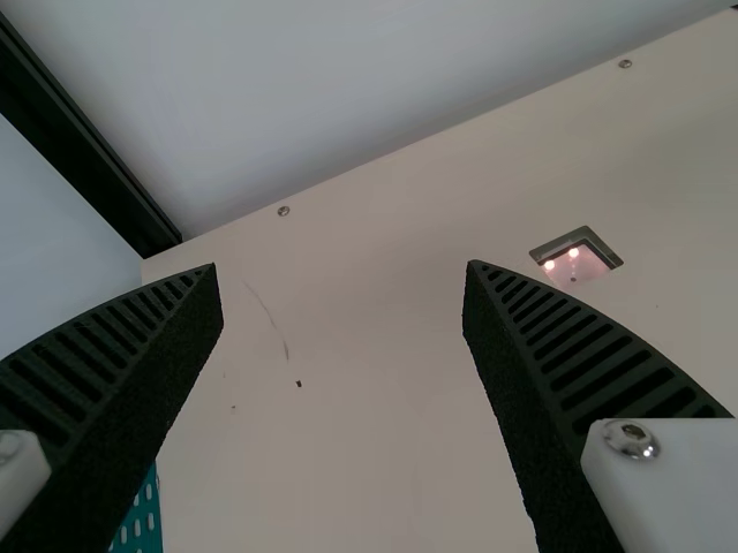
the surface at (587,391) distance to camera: 8.2 cm
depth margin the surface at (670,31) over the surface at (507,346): 49.8 cm
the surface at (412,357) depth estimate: 36.9 cm
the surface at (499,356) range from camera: 10.4 cm
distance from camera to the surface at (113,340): 9.5 cm
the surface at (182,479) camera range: 34.7 cm
